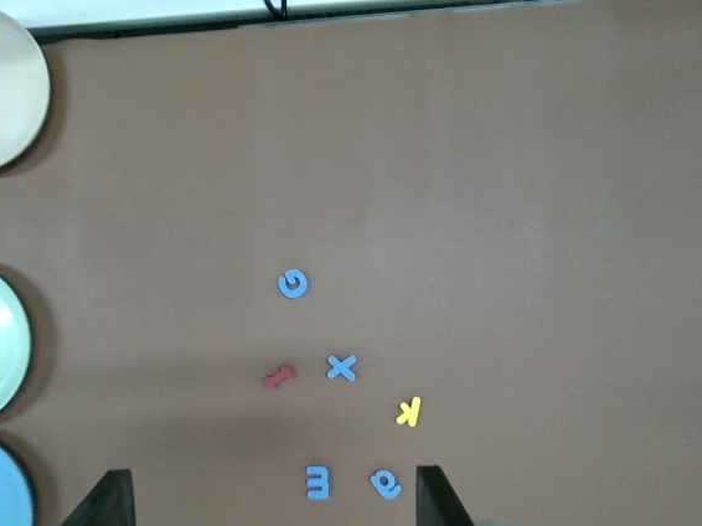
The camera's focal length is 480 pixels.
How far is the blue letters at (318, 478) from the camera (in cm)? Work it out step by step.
Physical size ≈ 4.0 cm
Opposite edges: (318, 464), (318, 499)
Size in the image = 499 − 464 = 35 px
Depth = focal length × physical size ÷ size in the image = 480 × 4.0 ÷ 35 = 54.9 cm
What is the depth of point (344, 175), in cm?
55.0
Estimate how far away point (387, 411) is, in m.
0.541
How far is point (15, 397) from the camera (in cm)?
57.4
